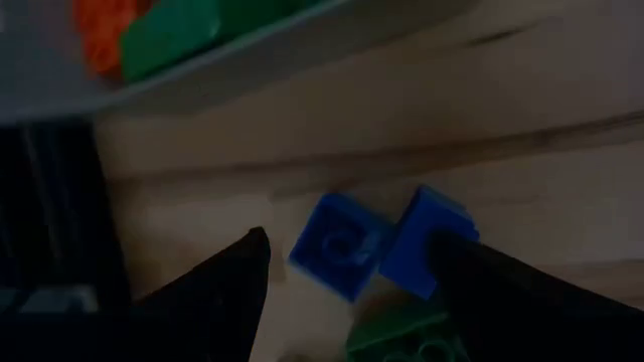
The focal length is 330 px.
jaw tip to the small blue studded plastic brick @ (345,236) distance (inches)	0.2
